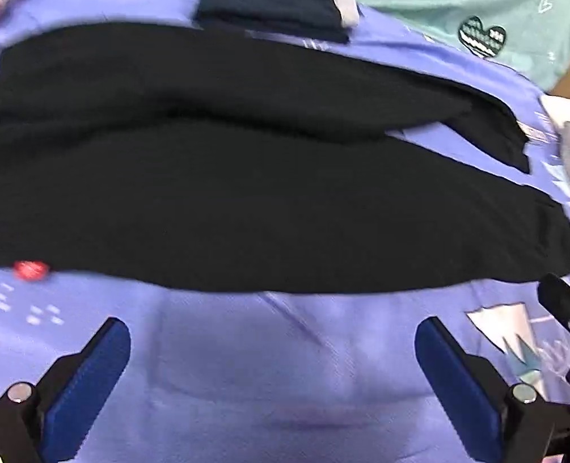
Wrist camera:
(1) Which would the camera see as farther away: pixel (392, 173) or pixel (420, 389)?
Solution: My answer is pixel (392, 173).
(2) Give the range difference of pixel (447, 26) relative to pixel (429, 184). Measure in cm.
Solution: Around 29.1 cm deeper.
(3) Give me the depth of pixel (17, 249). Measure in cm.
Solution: Close to 17.3 cm.
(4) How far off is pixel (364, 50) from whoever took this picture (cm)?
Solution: Pixel (364, 50) sits about 47.7 cm away.
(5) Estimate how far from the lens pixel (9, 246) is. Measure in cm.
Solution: About 17.2 cm from the camera.
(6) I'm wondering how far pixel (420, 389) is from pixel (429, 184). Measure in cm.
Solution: roughly 21.5 cm
